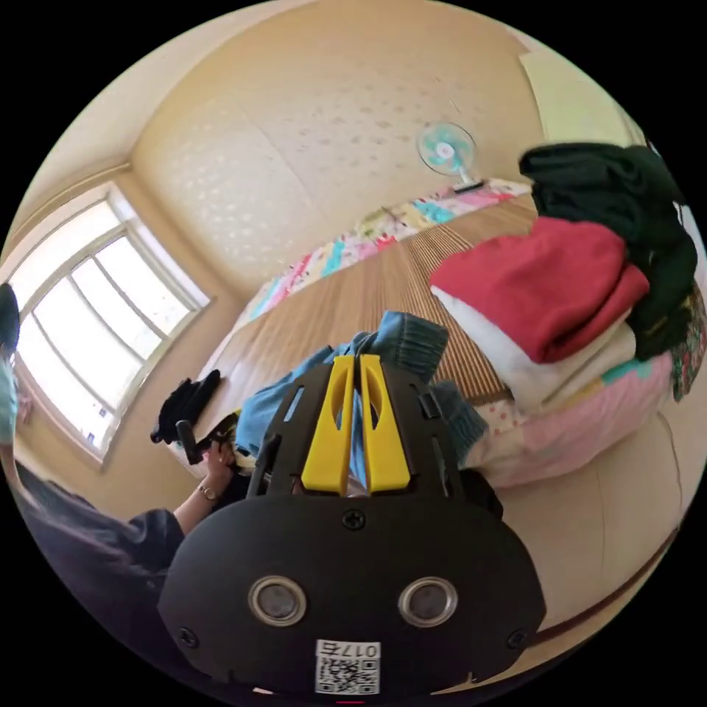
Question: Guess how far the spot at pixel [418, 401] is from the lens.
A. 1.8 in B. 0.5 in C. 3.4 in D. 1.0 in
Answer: C. 3.4 in

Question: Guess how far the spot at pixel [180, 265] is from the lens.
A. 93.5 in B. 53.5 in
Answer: B. 53.5 in

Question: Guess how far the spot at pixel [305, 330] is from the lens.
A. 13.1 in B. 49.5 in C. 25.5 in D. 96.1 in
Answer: C. 25.5 in

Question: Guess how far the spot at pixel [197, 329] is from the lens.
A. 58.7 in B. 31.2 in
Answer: A. 58.7 in

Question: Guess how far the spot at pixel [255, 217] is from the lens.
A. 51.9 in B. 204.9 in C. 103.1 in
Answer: A. 51.9 in

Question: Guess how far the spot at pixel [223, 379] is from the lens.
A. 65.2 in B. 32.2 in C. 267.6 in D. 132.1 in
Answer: B. 32.2 in

